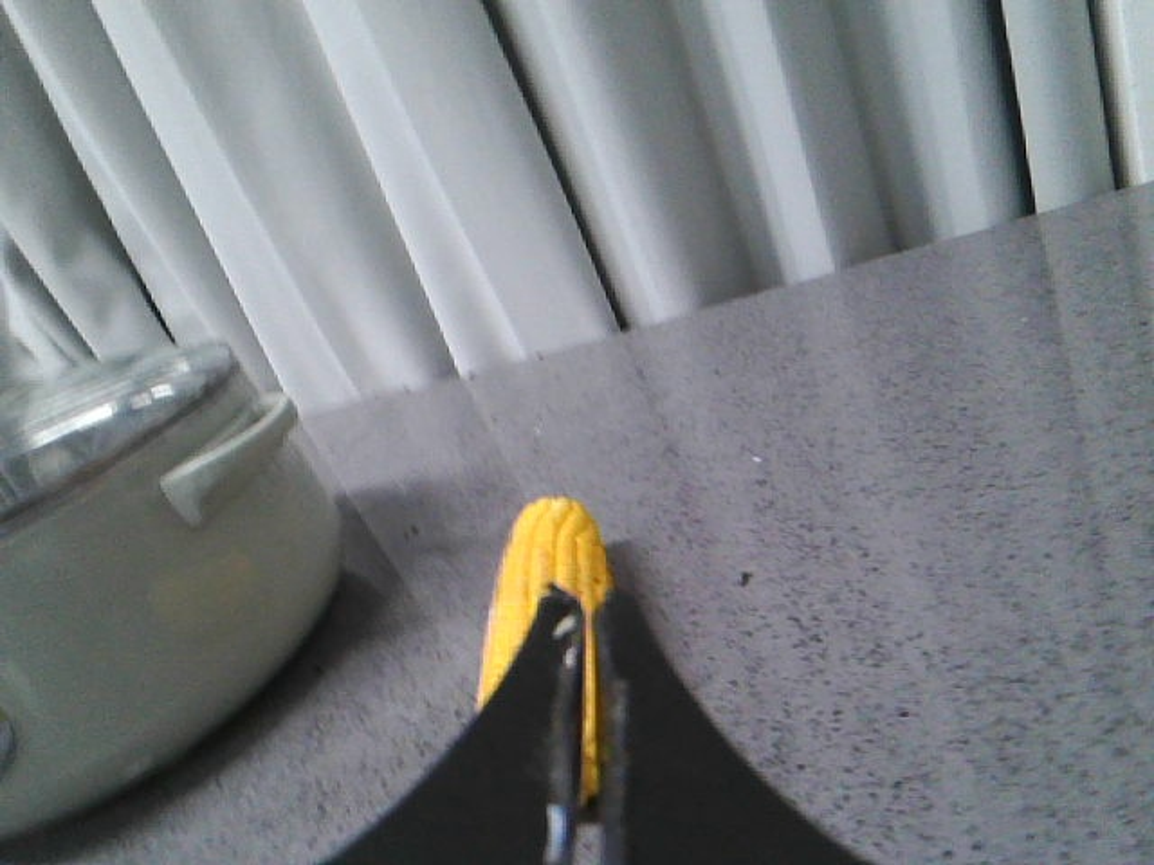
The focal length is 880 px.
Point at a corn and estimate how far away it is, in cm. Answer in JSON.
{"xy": [554, 548], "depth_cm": 35.4}
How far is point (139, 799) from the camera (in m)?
0.380
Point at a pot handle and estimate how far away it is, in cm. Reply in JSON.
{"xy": [219, 473], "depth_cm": 36.5}
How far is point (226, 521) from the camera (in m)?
0.383
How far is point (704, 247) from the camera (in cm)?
68.5
